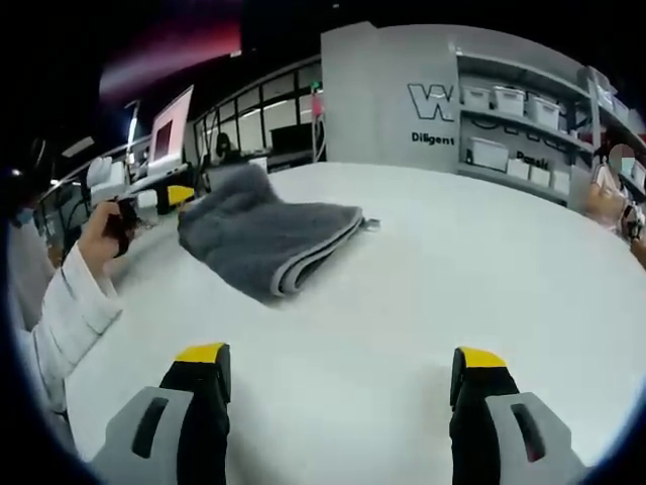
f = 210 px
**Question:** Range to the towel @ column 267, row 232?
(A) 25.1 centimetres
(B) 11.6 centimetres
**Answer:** (A) 25.1 centimetres

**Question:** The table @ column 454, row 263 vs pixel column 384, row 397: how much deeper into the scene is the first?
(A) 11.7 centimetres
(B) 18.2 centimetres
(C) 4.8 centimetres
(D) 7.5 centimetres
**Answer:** (A) 11.7 centimetres

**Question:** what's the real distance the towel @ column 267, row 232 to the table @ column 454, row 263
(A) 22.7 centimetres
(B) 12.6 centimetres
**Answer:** (A) 22.7 centimetres

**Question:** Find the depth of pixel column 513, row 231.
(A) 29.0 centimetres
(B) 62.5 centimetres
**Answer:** (A) 29.0 centimetres

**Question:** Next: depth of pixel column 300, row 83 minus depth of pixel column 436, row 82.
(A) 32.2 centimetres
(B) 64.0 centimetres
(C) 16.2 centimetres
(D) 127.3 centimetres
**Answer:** (D) 127.3 centimetres

